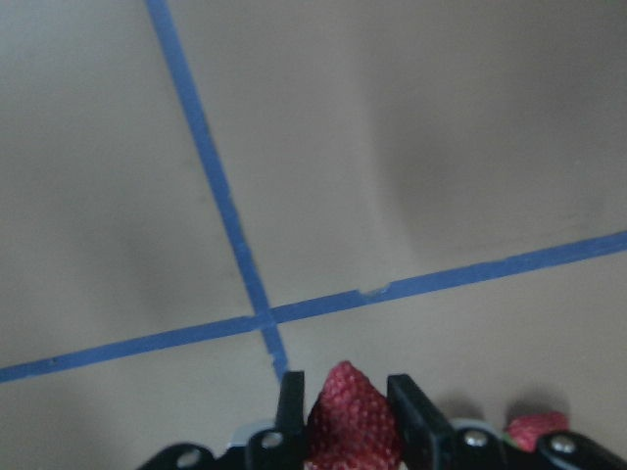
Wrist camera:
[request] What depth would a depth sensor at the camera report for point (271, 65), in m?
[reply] about 0.212 m
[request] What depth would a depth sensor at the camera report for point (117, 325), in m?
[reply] about 0.263 m
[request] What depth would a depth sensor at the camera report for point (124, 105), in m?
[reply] about 0.226 m
